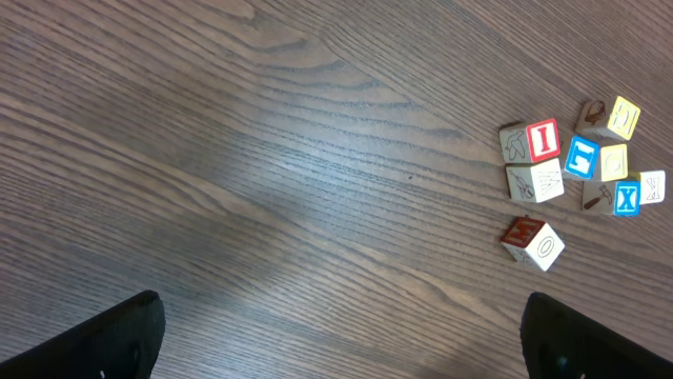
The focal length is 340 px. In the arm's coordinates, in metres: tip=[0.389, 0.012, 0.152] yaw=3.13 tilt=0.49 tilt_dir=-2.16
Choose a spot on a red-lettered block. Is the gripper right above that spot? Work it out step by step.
Red-lettered block: at (533, 243)
Where the gripper would land: (274, 225)
Offset right in the image ≈ 0.203 m
Offset up in the image ≈ -0.016 m
Image right, in the arm's axes = (cos(yaw), sin(yaw)) = (cos(3.13), sin(3.13)) = (-1.000, 0.012)
Image up, in the arm's axes = (-sin(yaw), cos(yaw)) = (-0.012, -1.000)
Move = offset right × image right + offset up × image up = 0.203 × (-1.000, 0.012) + (-0.016) × (-0.012, -1.000) = (-0.203, 0.018) m
Goal = tip + move = (0.389, 0.012) + (-0.203, 0.018) = (0.186, 0.030) m
Distance to move = √((-0.203)² + 0.018²) = 0.204 m
Lined up (within 0.02 m)? 0.204 ≥ 0.02, so no
